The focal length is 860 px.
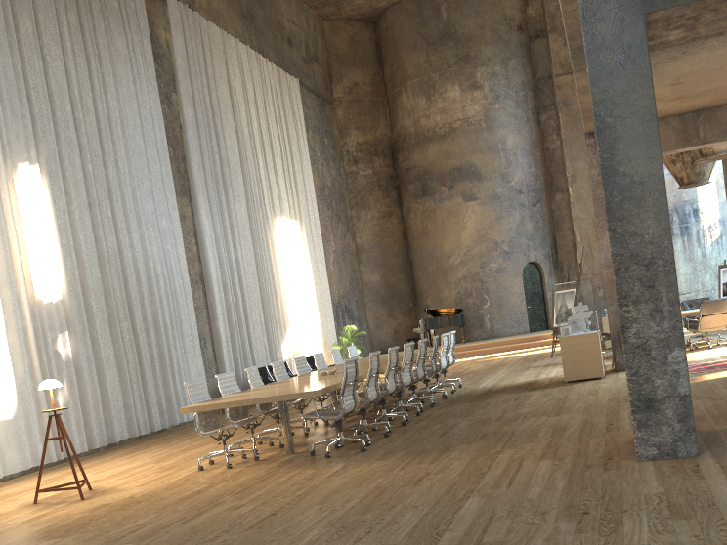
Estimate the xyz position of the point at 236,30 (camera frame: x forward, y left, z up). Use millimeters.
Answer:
(22376, 3138, 5924)

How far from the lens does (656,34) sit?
7.07 m

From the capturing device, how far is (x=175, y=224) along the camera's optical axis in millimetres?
16994

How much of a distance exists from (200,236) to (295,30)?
1097cm

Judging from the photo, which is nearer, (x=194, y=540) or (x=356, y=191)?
(x=194, y=540)

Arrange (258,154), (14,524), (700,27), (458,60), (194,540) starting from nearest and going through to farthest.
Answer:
(194,540)
(700,27)
(14,524)
(258,154)
(458,60)

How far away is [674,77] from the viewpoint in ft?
36.9

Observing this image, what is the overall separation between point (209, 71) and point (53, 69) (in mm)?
6076

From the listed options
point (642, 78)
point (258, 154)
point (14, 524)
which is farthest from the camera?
point (258, 154)

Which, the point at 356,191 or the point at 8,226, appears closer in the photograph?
the point at 8,226

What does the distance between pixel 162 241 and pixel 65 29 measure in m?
3.90

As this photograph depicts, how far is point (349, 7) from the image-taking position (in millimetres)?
29111

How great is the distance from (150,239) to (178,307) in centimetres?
140

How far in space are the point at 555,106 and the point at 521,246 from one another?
4928 millimetres

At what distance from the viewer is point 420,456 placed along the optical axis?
324 inches

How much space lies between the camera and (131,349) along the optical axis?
1464 centimetres

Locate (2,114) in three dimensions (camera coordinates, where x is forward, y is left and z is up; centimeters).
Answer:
(1272, 515, 222)

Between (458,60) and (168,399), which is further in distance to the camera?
(458,60)

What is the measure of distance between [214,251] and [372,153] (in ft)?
41.3

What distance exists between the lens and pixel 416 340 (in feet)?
90.2

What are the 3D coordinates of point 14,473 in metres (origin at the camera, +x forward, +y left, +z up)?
(11.30, 4.69, -2.68)

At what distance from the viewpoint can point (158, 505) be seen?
766cm

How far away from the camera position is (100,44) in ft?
51.1
